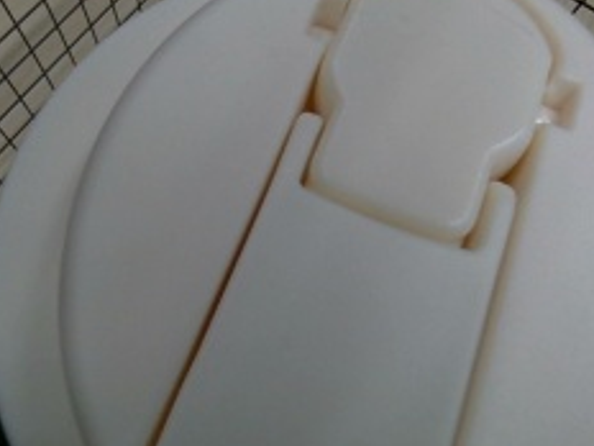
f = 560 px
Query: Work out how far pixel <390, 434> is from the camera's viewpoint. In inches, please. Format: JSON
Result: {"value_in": 2.0}
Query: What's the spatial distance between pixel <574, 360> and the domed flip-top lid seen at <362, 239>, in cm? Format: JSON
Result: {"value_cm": 2.3}
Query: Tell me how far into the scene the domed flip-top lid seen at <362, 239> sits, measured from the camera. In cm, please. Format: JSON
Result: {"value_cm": 5.6}
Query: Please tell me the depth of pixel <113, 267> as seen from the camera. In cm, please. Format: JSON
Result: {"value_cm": 5.6}
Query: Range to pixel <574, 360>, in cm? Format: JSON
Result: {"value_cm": 5.4}
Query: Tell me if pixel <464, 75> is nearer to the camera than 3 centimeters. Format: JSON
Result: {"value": false}
